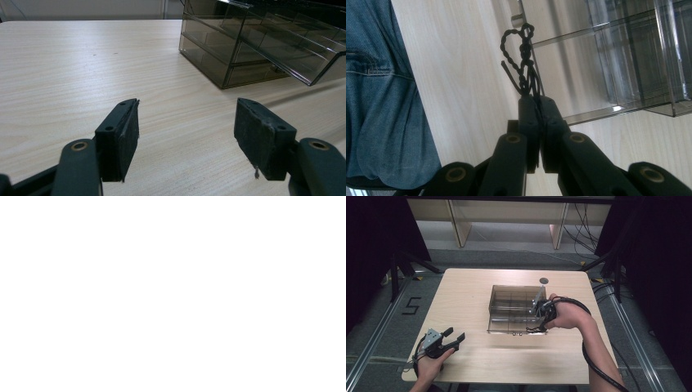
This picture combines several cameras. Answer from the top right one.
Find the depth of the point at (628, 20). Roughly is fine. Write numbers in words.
two hundred eighteen millimetres
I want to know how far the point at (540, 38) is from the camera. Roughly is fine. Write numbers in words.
two hundred twenty-four millimetres
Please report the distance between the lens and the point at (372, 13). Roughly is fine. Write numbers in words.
two hundred sixty millimetres
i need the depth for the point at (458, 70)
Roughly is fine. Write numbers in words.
two hundred thirty-three millimetres
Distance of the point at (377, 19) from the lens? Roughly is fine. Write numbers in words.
two hundred sixty-three millimetres
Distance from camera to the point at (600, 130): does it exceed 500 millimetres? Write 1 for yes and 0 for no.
0
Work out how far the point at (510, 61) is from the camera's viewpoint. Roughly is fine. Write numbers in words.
two hundred thirty millimetres
